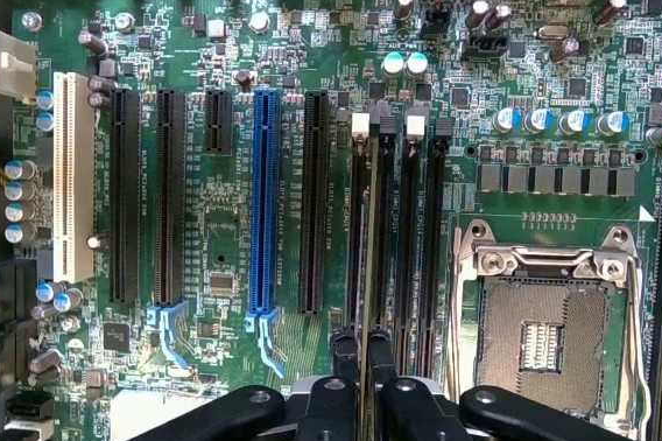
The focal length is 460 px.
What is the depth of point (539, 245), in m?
0.186
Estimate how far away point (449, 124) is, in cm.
16.9
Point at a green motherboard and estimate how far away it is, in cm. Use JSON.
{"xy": [220, 272], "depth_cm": 19.8}
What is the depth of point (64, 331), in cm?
20.5
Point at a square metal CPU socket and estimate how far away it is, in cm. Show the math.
Location: (541, 337)
Edge pixels: (461, 321), (639, 328)
Span in the image = sqrt((639 - 461)**2 + (328 - 321)**2) = 178 px
Actual span ~ 7.0 cm
Distance from the camera = focal length * actual span / span in the image = 460 * 7.0 / 178 = 18.1 cm
